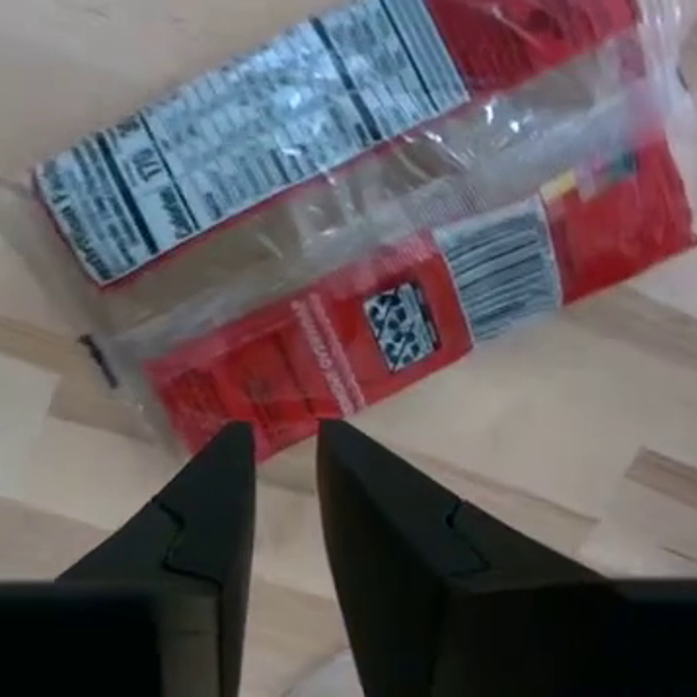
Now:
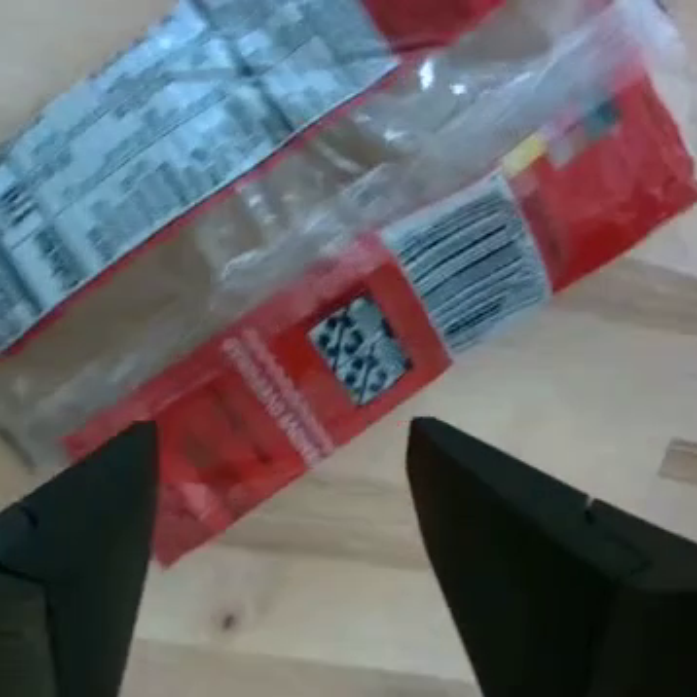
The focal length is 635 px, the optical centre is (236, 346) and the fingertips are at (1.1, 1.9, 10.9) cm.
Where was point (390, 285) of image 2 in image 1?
[435, 275]
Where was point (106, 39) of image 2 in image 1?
[237, 41]
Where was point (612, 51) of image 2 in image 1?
[640, 114]
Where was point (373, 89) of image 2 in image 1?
[448, 115]
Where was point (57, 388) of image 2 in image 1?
[152, 318]
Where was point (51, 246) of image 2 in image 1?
[173, 200]
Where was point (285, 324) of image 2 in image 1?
[346, 293]
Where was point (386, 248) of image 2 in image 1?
[437, 244]
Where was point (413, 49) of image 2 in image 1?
[483, 88]
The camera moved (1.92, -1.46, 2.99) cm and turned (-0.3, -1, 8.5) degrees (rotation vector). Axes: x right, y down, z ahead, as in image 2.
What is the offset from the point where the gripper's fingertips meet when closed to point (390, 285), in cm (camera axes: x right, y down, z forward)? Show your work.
In image 1: (435, 275)
Lens distortion: small
Without the rotation = (435, 275) rotated by (0.3, 1, -8.5) degrees = (434, 242)
Disparity in x = 434 - 390 = 44 px
Pixels from centre = 434 - 236 = 198 px
Depth = (focal length * move right - pixels from centre * move ahead) / disparity = (635 * 1.92 - 198 * 2.99) / 44 = (1219.2 - 592.02) / 44 = 627.18 / 44 = 14.3 cm
Right of the camera = (x - centre x) * depth / focal length = (390 - 236) * 14.3 / 635 = 3.5 cm
Down from the camera = (y - centre y) * depth / focal length = (285 - 346) * 14.3 / 635 = -1.4 cm
From the fingertips = (right, down, depth) - fingertips = (3.5, -1.4, 14.3) - (1.1, 1.9, 10.9) = (2.4, -3.3, 3.4) cm
Is that point where the fingertips would close? no
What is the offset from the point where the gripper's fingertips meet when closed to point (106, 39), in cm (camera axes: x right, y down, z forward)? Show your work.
In image 1: (237, 41)
Lens distortion: small
Without the rotation = (237, 41) rotated by (0.3, 1, -8.5) degrees = (203, 39)
Disparity in x = 203 - 106 = 97 px
Pixels from centre = 203 - 236 = -33 px
Depth = (focal length * move right - pixels from centre * move ahead) / disparity = (635 * 1.92 - (-33) * 2.99) / 97 = (1219.2 - (-98.67)) / 97 = 1317.87 / 97 = 13.6 cm
Right of the camera = (x - centre x) * depth / focal length = (106 - 236) * 13.6 / 635 = -2.8 cm
Down from the camera = (y - centre y) * depth / focal length = (39 - 346) * 13.6 / 635 = -6.6 cm
From the fingertips = (right, down, depth) - fingertips = (-2.8, -6.6, 13.6) - (1.1, 1.9, 10.9) = (-3.9, -8.5, 2.7) cm
Is that point where the fingertips would close? no
